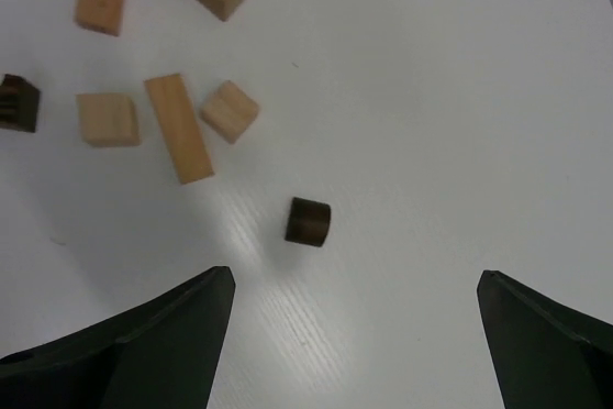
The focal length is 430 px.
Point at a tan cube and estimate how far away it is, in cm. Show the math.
Location: (108, 113)
Edges: (107, 94), (109, 145)
Size in the image = √((109 - 107)² + (145 - 94)²) = 51 px
Physical size ≈ 3.3 cm
Depth = focal length · physical size / size in the image = 430 · 3.3 / 51 = 27.8 cm
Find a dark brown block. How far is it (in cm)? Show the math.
Location: (20, 96)
Edges: (15, 129), (21, 78)
Size in the image = √((21 - 15)² + (129 - 78)²) = 51 px
Physical size ≈ 3.1 cm
Depth = focal length · physical size / size in the image = 430 · 3.1 / 51 = 26.1 cm
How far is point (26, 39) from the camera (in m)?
0.28
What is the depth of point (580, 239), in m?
0.43
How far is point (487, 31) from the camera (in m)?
0.40
